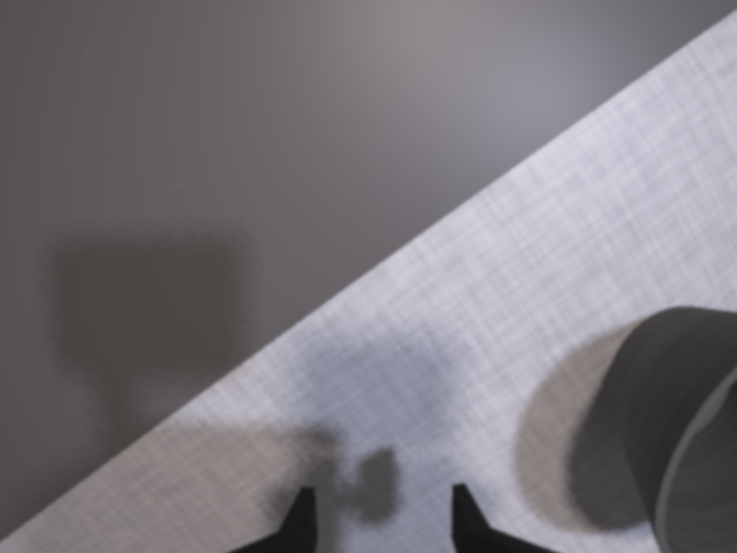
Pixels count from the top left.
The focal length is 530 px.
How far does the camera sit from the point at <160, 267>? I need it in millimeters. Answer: 197 mm
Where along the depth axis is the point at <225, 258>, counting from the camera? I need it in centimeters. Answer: 19.5 cm
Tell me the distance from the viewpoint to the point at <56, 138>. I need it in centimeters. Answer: 19.0 cm
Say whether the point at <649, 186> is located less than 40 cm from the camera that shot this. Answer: Yes
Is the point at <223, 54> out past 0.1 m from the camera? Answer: Yes
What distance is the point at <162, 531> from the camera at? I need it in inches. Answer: 8.6 in
